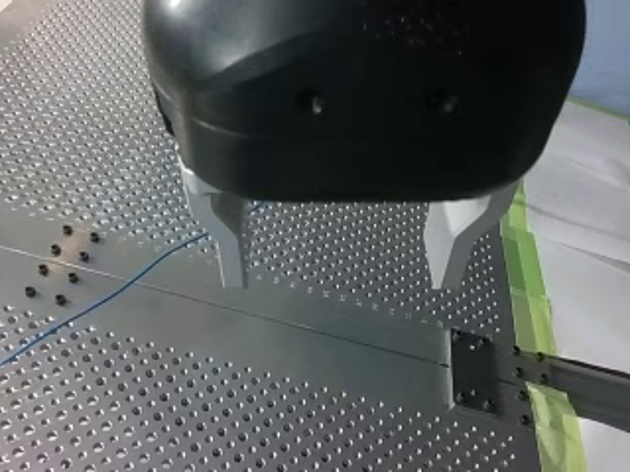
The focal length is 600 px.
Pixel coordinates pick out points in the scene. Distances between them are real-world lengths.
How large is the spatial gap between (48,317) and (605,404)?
0.615 m

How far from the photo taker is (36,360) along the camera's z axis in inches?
21.29

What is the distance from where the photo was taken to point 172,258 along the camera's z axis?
0.664 metres

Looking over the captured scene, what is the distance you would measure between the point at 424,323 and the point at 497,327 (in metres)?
0.094

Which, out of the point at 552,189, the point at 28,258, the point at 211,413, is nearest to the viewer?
the point at 211,413

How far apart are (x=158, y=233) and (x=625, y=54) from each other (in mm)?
1103

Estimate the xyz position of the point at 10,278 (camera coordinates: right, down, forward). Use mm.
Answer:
(-306, 43, 593)

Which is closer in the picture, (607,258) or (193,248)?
(193,248)

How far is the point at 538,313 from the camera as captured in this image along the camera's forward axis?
2.480ft

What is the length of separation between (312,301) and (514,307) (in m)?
0.263

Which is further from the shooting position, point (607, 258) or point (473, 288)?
point (607, 258)

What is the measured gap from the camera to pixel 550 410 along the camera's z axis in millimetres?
653

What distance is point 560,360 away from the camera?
0.713 m

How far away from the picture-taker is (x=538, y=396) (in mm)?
664

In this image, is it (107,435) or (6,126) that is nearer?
(107,435)

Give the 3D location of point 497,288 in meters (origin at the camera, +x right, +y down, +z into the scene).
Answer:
(0.231, 0.067, 0.768)

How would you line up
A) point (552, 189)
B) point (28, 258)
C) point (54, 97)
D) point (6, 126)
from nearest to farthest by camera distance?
1. point (28, 258)
2. point (6, 126)
3. point (54, 97)
4. point (552, 189)

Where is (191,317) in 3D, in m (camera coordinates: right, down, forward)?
(-0.129, 0.085, 0.618)

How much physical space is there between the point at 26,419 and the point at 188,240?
260mm

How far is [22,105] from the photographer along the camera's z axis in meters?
0.771

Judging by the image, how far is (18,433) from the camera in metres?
0.493

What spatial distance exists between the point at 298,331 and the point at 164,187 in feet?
0.830

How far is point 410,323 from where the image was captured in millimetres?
691
